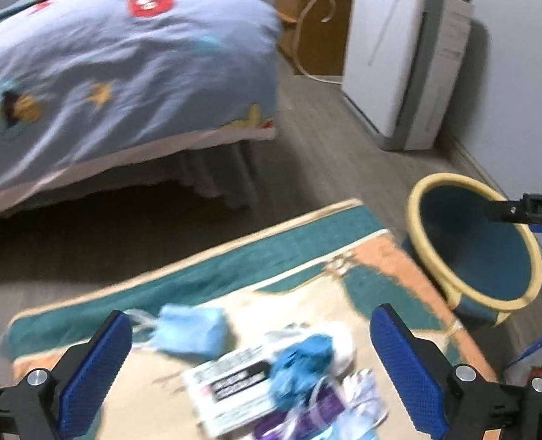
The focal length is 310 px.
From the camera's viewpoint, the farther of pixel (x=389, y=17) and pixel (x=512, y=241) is pixel (x=389, y=17).
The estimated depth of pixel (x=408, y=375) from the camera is 0.079 m.
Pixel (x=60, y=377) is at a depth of 0.062 m.
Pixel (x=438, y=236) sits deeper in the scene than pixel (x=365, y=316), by 0.215 m.
